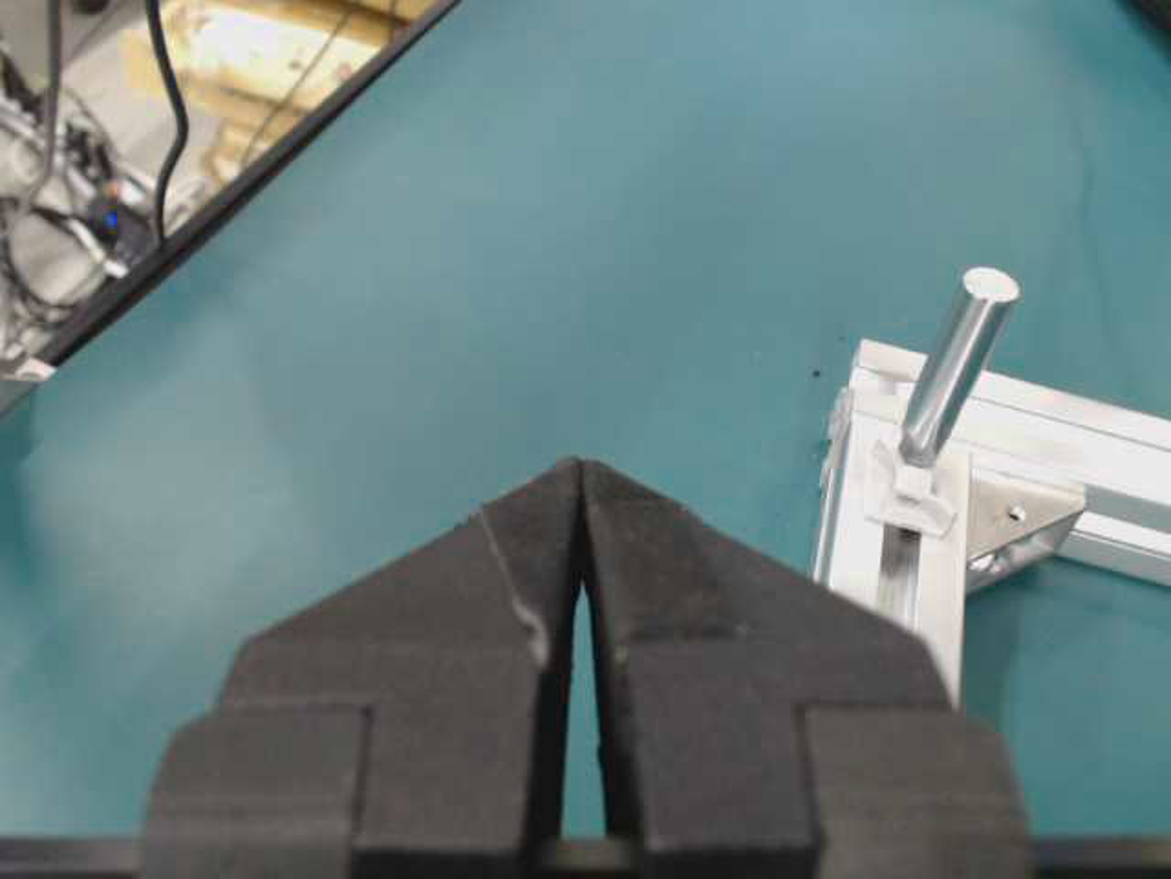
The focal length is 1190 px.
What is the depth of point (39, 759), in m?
0.236
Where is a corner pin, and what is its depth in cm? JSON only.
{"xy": [961, 358], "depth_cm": 24.0}
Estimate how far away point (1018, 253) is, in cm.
38.9
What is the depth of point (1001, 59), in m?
0.476
